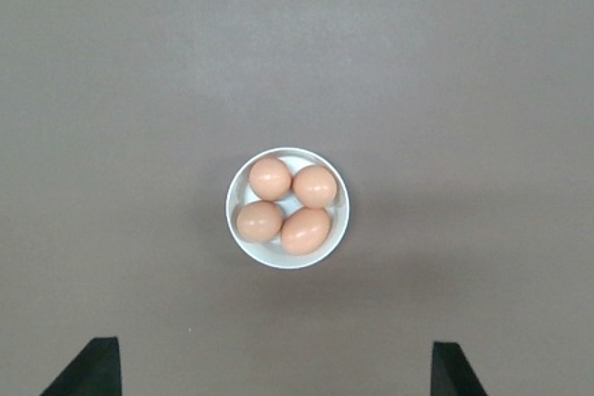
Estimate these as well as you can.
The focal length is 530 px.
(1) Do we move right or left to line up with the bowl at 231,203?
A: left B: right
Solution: A
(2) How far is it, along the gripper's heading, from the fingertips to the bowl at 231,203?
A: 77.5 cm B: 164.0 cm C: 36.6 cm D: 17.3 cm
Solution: C
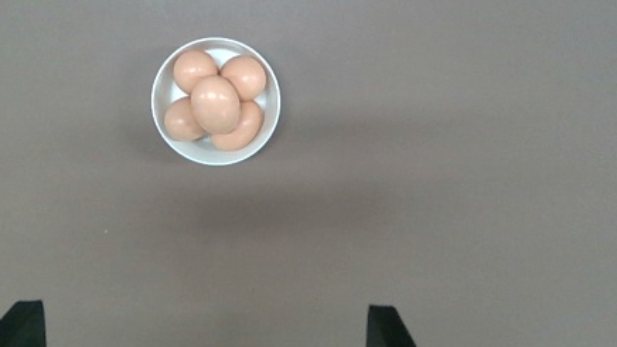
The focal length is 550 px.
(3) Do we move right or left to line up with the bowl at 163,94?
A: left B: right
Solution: A
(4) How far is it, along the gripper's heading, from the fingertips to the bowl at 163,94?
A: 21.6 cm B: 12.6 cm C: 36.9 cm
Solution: C
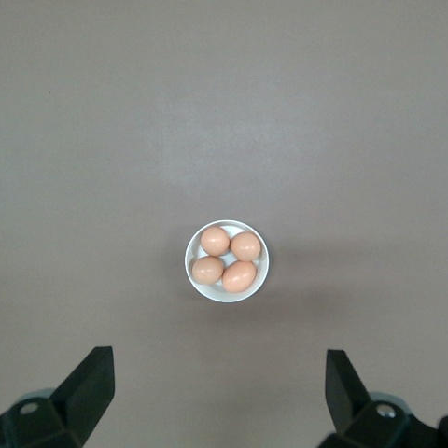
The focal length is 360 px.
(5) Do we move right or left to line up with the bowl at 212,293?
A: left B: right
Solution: A
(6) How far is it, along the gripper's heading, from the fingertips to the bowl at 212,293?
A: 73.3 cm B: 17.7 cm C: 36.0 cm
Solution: C
